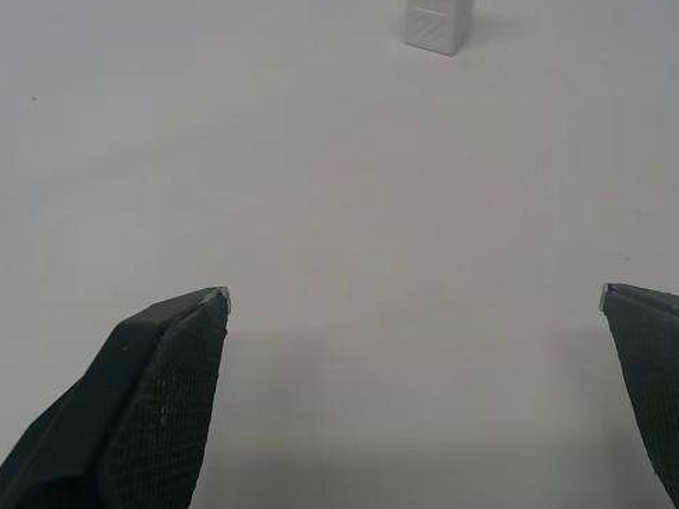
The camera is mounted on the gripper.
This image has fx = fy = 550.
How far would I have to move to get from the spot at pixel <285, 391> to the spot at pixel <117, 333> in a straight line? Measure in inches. Roughly 1.7in.
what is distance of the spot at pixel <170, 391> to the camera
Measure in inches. Roughly 2.9in.
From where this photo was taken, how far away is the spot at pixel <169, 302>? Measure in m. Roughly 0.091m.
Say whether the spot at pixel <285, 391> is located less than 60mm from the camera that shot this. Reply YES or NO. NO.
